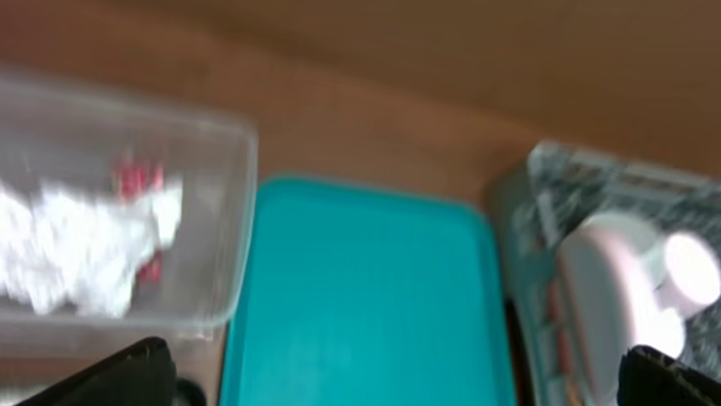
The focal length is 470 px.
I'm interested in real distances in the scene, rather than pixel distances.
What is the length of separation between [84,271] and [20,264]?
51mm

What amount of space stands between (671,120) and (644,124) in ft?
0.13

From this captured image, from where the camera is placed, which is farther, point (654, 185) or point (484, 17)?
point (654, 185)

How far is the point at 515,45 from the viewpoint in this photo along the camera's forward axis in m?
0.60

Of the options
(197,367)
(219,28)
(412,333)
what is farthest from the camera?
(219,28)

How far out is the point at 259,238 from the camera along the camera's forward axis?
501 millimetres

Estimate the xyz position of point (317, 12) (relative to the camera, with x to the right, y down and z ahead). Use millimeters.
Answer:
(-53, -238, 586)

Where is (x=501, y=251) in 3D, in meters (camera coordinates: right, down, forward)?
(0.178, 0.061, 0.578)

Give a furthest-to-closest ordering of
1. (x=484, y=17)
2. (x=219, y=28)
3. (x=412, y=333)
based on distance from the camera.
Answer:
(x=219, y=28) → (x=484, y=17) → (x=412, y=333)

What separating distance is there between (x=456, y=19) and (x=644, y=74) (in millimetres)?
292

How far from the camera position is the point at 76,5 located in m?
0.56

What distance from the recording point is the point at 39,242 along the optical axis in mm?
398

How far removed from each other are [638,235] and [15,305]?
0.63 m

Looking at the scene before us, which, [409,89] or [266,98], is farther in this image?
[409,89]

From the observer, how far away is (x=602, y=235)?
42.9 cm

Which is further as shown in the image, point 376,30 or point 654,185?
point 654,185

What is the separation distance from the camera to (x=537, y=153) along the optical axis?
0.56m

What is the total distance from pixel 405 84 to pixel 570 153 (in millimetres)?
252

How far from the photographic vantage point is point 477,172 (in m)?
0.65

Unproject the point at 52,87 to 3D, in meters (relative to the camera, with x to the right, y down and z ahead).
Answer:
(-0.246, -0.093, 0.392)

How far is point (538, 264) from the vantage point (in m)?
0.52

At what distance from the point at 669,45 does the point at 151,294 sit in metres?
0.68

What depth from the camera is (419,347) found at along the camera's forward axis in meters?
0.50
